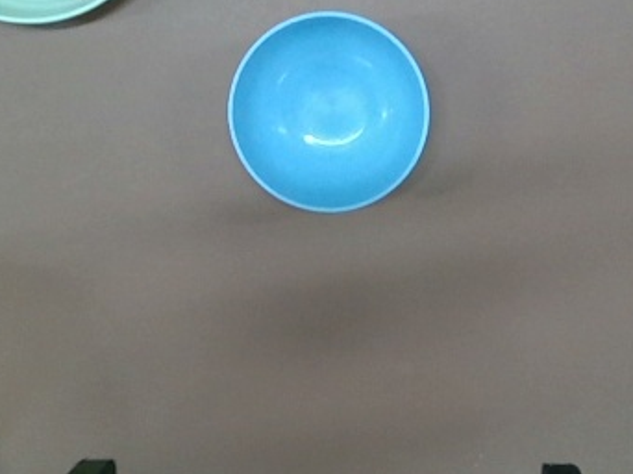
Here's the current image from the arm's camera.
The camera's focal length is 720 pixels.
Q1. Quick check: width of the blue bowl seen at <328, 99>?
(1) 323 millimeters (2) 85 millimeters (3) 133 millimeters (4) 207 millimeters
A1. (3)

